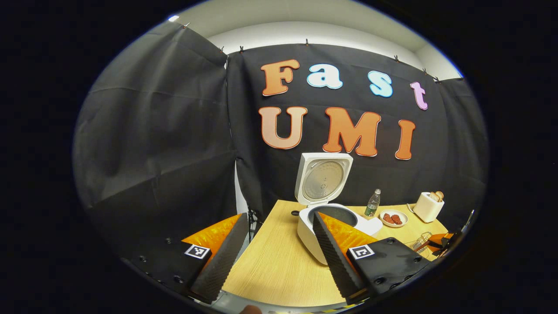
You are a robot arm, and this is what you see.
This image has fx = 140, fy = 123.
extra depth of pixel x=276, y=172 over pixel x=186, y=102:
46cm.
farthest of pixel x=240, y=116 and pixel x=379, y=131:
Pixel x=240, y=116.
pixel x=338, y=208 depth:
54cm.
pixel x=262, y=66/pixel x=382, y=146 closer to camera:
Pixel x=382, y=146.
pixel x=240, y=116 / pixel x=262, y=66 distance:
49cm.
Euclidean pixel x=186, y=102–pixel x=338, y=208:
95cm.
